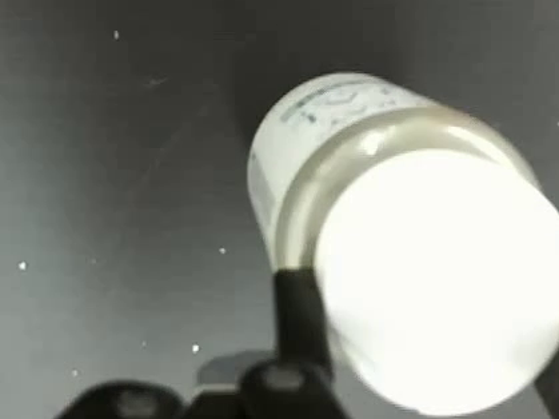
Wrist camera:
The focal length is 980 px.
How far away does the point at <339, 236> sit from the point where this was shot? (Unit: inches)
Estimated at 5.9 in.
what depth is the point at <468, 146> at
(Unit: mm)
169 mm or so.
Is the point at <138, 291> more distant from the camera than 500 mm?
no
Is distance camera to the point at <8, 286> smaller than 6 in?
no
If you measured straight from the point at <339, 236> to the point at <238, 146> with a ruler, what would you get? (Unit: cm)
Around 13.8 cm.
